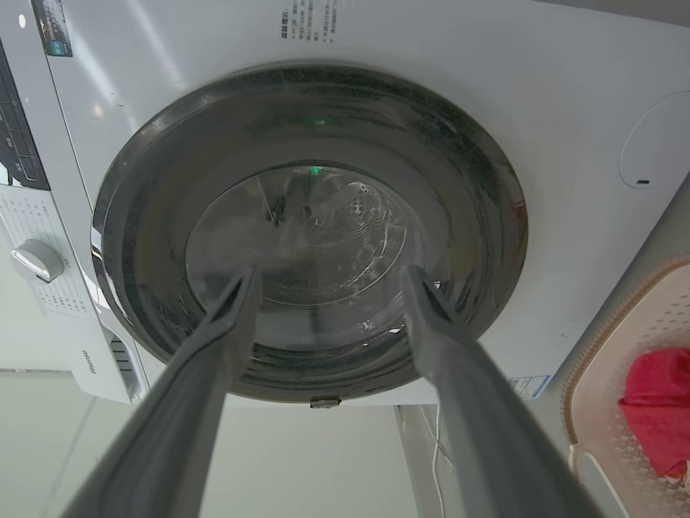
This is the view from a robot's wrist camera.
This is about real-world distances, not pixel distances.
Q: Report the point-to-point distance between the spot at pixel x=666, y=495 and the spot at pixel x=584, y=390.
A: Around 135 millimeters.
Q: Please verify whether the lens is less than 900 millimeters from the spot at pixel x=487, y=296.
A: yes
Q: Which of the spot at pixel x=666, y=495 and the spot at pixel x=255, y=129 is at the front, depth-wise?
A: The closer one is the spot at pixel x=255, y=129.
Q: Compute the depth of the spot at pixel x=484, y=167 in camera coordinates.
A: The camera is 361 millimeters from the spot at pixel x=484, y=167.
